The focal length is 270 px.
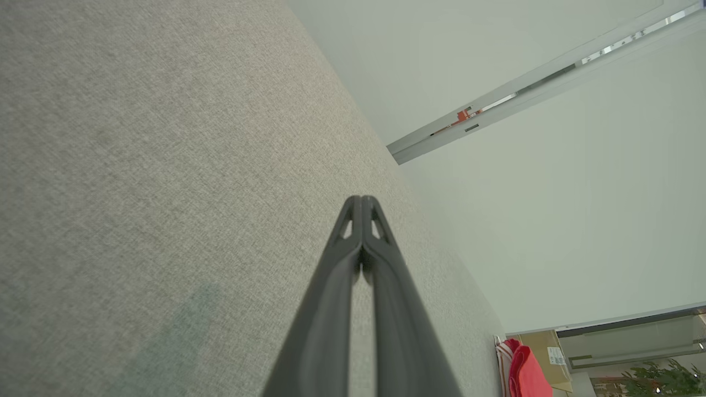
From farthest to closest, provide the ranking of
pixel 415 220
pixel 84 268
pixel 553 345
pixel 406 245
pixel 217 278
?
pixel 553 345 → pixel 415 220 → pixel 406 245 → pixel 217 278 → pixel 84 268

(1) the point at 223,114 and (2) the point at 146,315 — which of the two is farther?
(1) the point at 223,114

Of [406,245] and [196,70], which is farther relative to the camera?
[406,245]

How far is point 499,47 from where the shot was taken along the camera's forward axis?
0.584 metres

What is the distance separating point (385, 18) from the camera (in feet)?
1.977

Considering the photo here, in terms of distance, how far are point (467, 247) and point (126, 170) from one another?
0.979 meters

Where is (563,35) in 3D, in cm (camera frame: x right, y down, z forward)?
(44.2, -32.5, 54.3)

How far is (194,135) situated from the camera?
168 millimetres

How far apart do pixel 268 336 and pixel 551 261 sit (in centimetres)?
103.6

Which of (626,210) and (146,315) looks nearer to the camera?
(146,315)

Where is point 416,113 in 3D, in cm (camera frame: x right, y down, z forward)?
(17.0, -20.1, 71.1)

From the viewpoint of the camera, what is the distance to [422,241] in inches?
15.60

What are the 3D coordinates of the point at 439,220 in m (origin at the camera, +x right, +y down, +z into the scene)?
(0.288, 0.102, 0.892)

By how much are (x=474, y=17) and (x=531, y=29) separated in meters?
0.122

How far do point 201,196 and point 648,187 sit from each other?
1.023m

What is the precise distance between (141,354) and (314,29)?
2.311ft

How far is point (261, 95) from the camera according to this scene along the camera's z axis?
0.230 meters

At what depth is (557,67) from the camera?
580mm

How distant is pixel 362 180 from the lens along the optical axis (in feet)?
1.037

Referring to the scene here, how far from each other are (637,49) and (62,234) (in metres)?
0.883

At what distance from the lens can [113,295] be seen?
0.375 ft

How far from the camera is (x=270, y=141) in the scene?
21.8 cm

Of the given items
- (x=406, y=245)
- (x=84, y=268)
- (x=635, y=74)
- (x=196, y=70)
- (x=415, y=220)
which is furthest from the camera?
(x=635, y=74)
